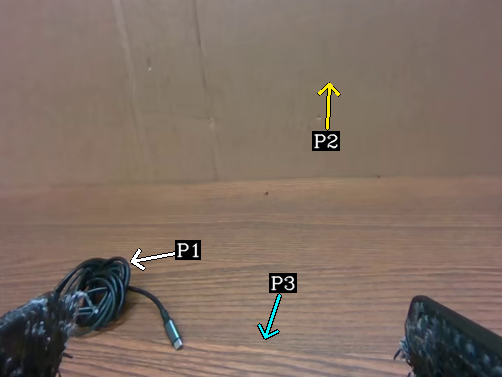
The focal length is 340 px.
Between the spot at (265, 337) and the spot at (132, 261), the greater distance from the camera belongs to the spot at (132, 261).
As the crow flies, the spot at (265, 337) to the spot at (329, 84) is 40.9 cm.
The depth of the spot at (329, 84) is 55.7 cm.
